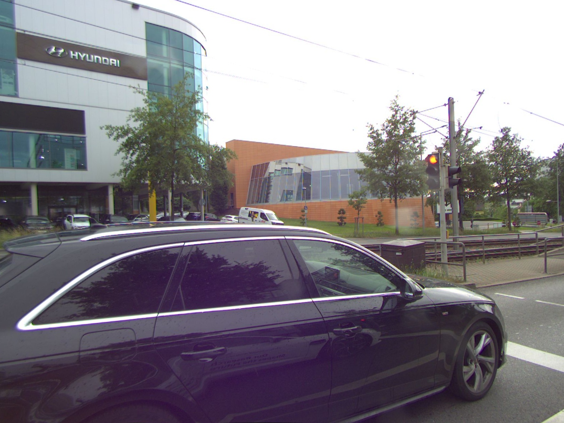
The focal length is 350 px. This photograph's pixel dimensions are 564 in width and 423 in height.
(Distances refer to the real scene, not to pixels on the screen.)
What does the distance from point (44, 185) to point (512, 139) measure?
59451mm

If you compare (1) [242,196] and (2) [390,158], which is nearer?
(2) [390,158]

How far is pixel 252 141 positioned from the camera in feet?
215

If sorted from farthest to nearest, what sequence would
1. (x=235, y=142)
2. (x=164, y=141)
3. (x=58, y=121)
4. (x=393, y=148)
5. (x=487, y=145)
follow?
(x=235, y=142)
(x=487, y=145)
(x=393, y=148)
(x=58, y=121)
(x=164, y=141)

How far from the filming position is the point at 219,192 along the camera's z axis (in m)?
60.5

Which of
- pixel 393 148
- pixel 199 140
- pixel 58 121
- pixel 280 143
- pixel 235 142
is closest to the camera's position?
pixel 199 140

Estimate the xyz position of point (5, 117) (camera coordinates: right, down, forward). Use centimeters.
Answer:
(-2216, -724, 2687)

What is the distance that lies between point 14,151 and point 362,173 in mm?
32427

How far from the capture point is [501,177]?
53.1 meters

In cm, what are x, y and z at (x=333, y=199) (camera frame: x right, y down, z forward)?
(781, -177, 5381)

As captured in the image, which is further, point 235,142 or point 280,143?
point 280,143

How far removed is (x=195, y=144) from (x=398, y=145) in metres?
21.0

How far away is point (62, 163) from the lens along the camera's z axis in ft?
96.3

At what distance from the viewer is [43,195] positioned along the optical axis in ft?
118

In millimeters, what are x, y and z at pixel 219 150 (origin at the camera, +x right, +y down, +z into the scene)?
(-4689, -4369, 25648)

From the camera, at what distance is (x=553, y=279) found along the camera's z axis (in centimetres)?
872

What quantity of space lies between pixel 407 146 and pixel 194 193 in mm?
42697

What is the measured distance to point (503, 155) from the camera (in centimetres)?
4848

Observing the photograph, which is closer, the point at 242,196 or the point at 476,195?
the point at 476,195

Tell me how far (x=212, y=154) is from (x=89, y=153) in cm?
1254

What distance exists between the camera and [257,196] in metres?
61.0

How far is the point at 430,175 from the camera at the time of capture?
27.6 feet

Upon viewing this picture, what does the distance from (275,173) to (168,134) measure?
38123 millimetres
